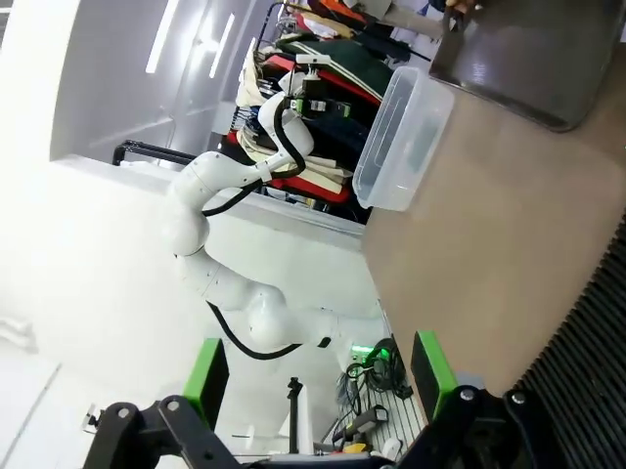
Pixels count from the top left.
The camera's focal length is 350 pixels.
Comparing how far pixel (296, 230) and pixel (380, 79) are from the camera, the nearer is pixel (380, 79).
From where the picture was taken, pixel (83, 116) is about 1.99 meters away.
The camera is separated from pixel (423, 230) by 0.68 meters.
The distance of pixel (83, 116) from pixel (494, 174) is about 2.53 meters.
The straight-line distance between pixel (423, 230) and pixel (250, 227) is 1.46 meters.
